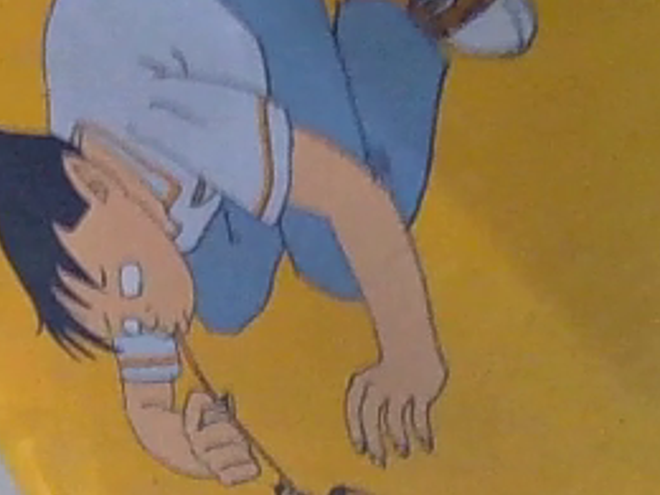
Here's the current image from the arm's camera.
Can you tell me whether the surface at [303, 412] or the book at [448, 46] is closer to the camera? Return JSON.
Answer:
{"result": "book at [448, 46]"}
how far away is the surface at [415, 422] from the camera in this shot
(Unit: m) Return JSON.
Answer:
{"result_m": 0.124}
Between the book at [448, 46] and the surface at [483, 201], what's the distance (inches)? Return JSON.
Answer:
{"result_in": 0.7}
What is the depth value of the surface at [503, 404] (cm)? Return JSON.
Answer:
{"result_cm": 11.6}
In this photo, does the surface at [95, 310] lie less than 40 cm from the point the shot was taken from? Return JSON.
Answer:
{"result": true}
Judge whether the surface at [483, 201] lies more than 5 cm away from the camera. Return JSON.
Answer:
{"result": true}
